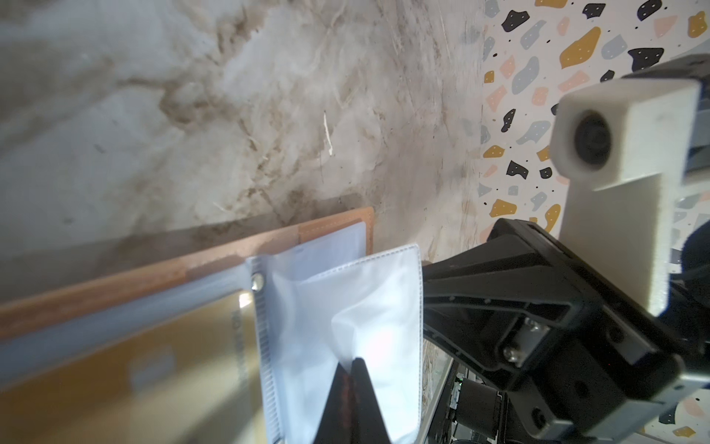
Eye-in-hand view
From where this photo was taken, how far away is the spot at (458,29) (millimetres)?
311 millimetres.

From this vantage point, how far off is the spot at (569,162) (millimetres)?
104 millimetres.

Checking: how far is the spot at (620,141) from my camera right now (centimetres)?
8.4 centimetres.

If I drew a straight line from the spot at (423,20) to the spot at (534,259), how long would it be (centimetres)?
20.8 centimetres.

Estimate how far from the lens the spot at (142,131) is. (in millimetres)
66 millimetres.

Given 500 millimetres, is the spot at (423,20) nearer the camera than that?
Yep.

